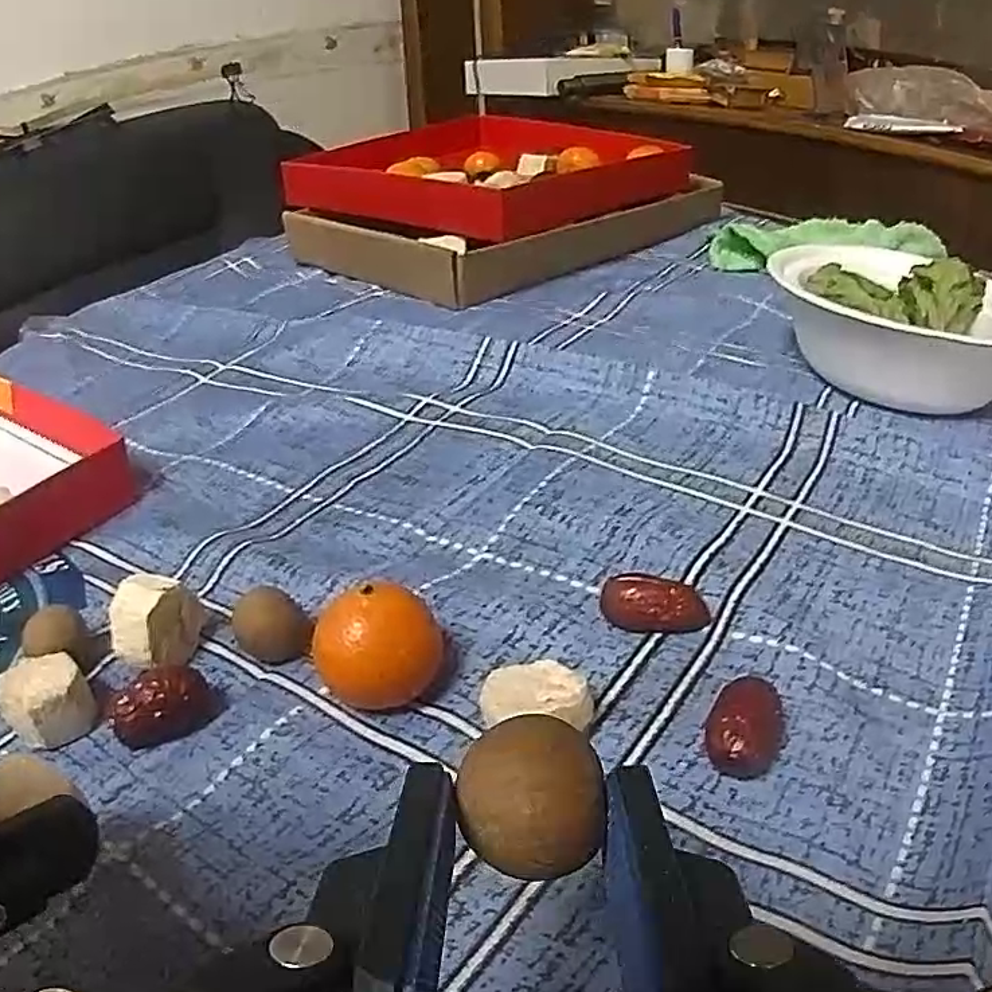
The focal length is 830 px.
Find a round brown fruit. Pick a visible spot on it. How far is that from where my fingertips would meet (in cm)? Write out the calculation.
Where the fingertips would meet: at (529, 823), depth ≈ 12.9 cm
Round brown fruit: at (531, 796), depth ≈ 11.1 cm
Ahead = object depth − fingertip depth = 11.1 − 12.9 = -1.8 cm
Right of the fingertips ≈ 0.0 cm
Down from the fingertips ≈ -0.9 cm
Total distance = √(ahead² + right² + down²) = √((-1.8)² + 0.0² + (-0.9)²) = 2.0 cm
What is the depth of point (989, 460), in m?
0.32
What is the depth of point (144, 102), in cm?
123.4
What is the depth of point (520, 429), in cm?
34.9
